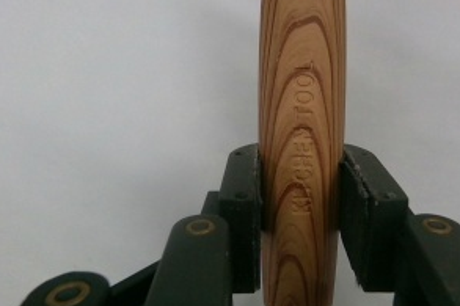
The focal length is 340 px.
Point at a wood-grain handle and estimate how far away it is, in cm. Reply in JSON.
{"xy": [302, 132], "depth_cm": 9.0}
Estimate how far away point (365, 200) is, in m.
0.08
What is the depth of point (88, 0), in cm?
14.4
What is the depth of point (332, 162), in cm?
9.3
